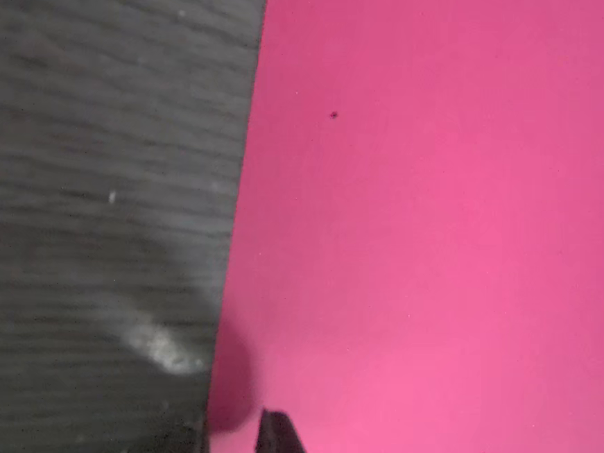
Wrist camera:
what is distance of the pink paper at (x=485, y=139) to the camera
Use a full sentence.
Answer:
Relative to the camera, the pink paper at (x=485, y=139) sits at a depth of 0.114 metres.
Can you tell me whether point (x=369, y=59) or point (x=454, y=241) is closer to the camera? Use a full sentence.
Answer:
Between point (x=454, y=241) and point (x=369, y=59), the nearer to the camera turns out to be point (x=369, y=59).
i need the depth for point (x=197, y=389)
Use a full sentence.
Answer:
The z-distance from the camera to point (x=197, y=389) is 0.094 metres.
